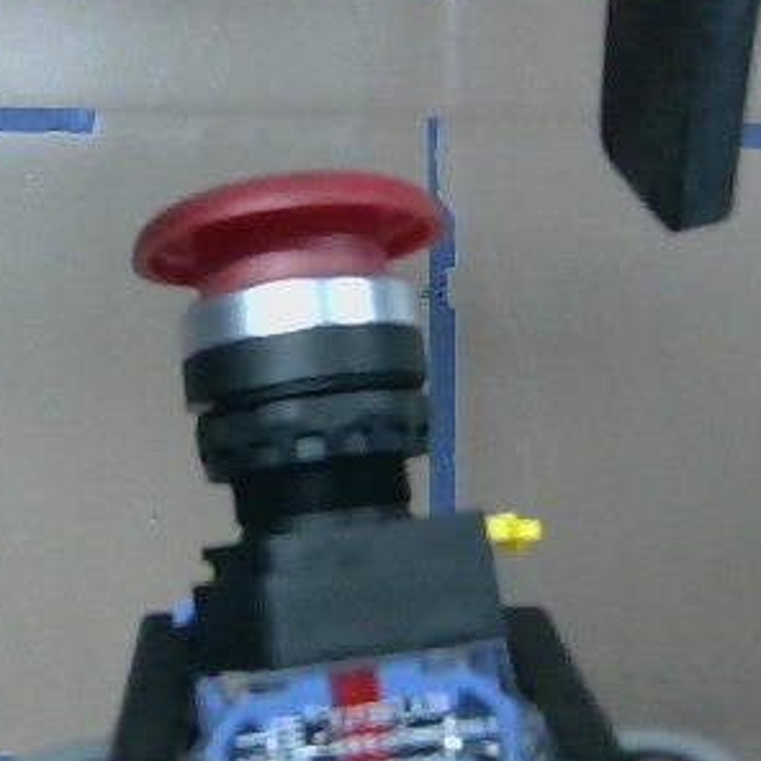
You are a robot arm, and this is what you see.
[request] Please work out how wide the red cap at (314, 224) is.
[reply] 0.013 m
